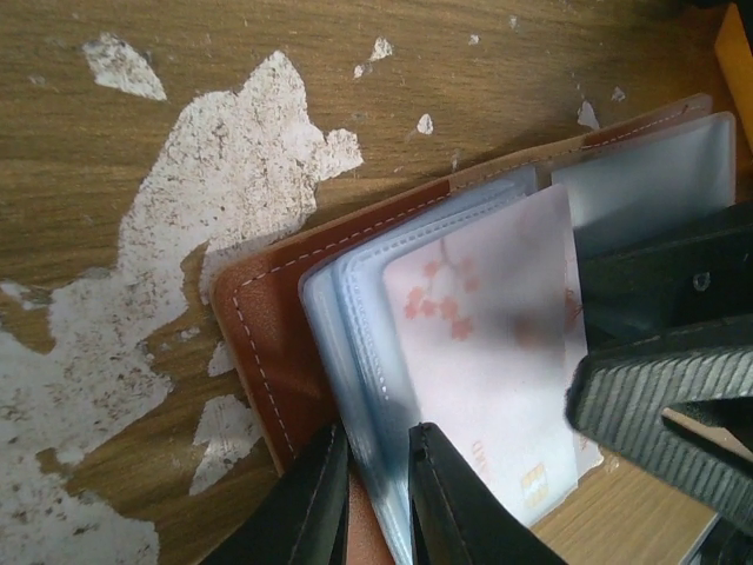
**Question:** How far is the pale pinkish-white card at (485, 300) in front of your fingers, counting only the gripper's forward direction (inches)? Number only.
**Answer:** 0.8

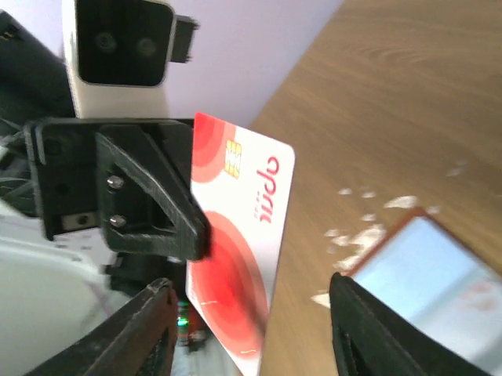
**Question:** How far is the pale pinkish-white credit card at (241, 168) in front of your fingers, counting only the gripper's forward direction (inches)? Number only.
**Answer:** 0.7

